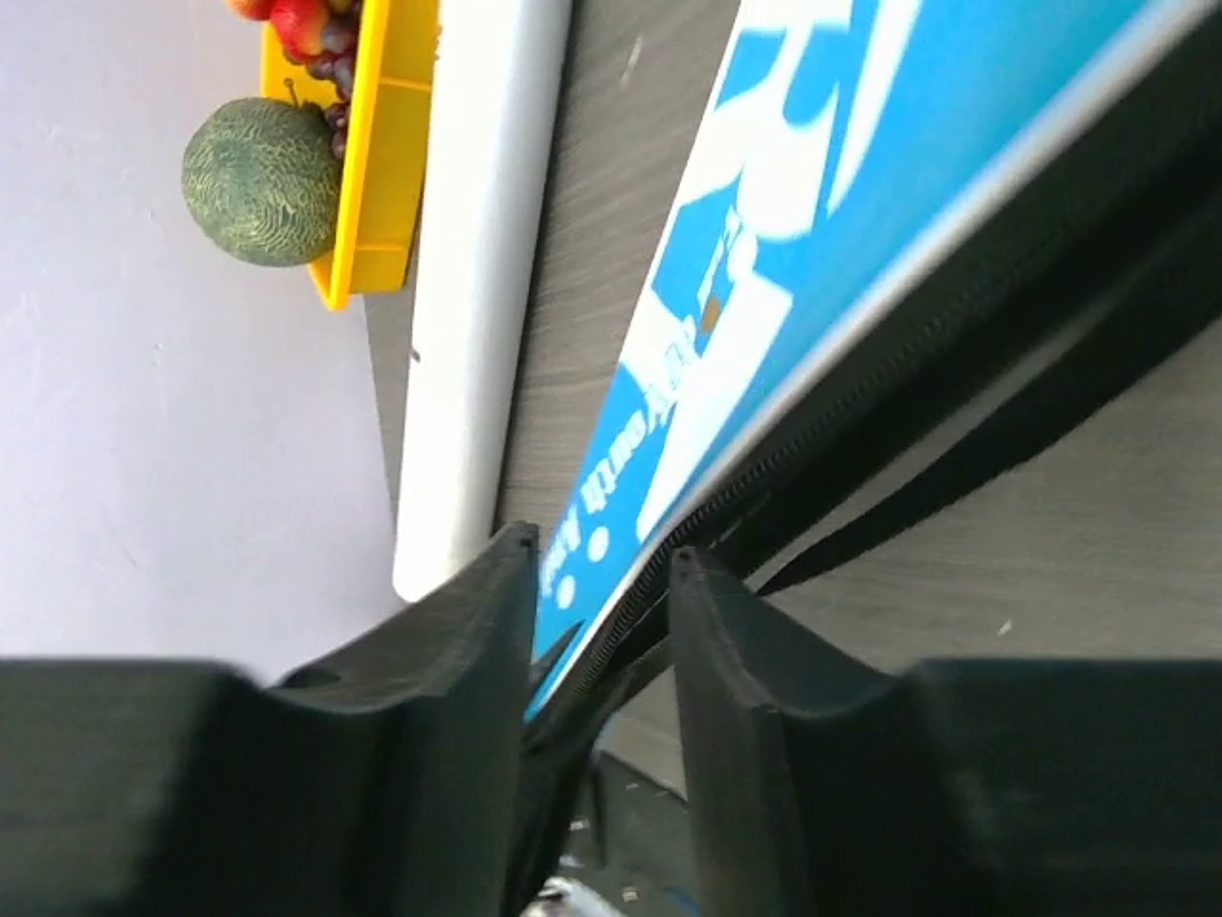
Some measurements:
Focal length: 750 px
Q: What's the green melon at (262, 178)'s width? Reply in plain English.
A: The green melon at (262, 178) measures 10.3 cm across.
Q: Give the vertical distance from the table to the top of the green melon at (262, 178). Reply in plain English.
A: The top of the green melon at (262, 178) is 14.4 cm above the table.
